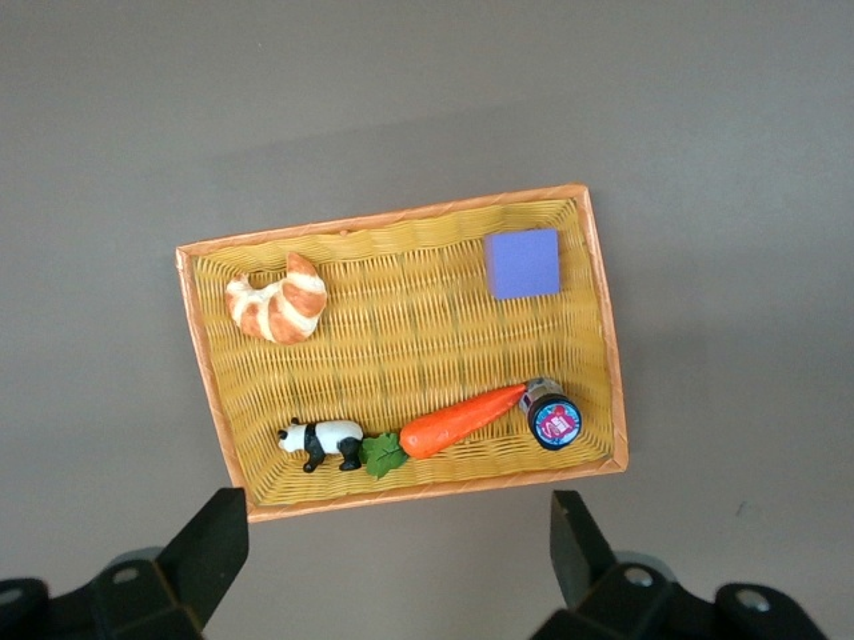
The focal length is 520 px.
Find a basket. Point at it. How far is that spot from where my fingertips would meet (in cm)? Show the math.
Where the fingertips would meet: pixel (398, 521), depth: about 16.4 cm
Basket: pixel (414, 339), depth: about 55.1 cm
Forward = object depth - fingertip depth = 55.1 - 16.4 = 38.7 cm
Right of the fingertips: about -0.8 cm
Down from the fingertips: about -4.8 cm
Distance = sqrt(forward^2 + right^2 + down^2) = sqrt(38.7^2 + (-0.8)^2 + (-4.8)^2) = 39.0 cm
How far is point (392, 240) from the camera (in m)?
0.516
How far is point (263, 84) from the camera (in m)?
0.524
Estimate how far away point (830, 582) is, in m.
0.586
